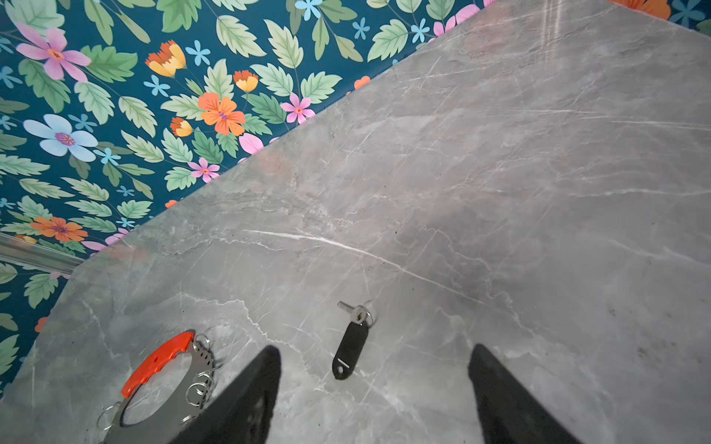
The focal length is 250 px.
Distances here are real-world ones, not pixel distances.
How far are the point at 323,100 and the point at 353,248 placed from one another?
1.064 feet

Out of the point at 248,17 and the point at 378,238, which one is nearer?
the point at 378,238

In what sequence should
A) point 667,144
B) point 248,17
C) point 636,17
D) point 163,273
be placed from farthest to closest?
point 163,273, point 248,17, point 636,17, point 667,144

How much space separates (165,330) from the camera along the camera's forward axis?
0.348 meters

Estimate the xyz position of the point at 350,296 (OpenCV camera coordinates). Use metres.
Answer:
(-0.022, 0.077, 0.249)

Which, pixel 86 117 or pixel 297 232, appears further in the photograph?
pixel 86 117

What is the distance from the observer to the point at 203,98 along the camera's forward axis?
17.19 inches

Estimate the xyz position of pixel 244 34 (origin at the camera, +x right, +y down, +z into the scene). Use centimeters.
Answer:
(-19.9, -26.2, 38.6)

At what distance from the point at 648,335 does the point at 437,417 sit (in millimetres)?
140

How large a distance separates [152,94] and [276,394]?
0.531m

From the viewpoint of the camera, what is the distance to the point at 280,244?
330mm

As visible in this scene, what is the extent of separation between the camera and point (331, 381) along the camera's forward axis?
8.57 inches

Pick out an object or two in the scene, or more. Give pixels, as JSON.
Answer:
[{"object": "keyring", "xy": [350, 349]}]

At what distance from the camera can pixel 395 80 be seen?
0.399 meters

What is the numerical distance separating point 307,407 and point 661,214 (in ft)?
1.003

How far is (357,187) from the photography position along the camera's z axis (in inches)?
12.57

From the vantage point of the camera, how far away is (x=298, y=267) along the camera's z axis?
0.296 m

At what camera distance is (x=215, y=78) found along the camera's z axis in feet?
1.378
